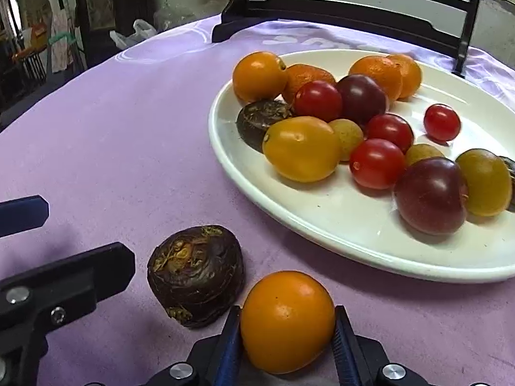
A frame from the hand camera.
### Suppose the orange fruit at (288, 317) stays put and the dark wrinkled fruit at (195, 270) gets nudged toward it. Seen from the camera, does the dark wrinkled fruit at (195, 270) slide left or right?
Right.

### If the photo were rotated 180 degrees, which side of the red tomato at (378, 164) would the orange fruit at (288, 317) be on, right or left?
Right.

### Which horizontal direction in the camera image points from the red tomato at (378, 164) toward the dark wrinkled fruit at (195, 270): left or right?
Left.

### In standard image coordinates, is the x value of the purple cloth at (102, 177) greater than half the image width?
No.

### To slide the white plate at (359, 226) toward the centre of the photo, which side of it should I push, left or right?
Right.

